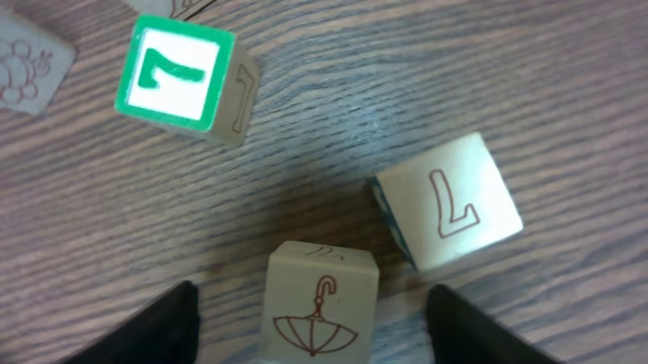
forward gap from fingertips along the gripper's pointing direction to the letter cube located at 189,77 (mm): 22
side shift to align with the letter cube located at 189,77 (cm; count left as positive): 3.6
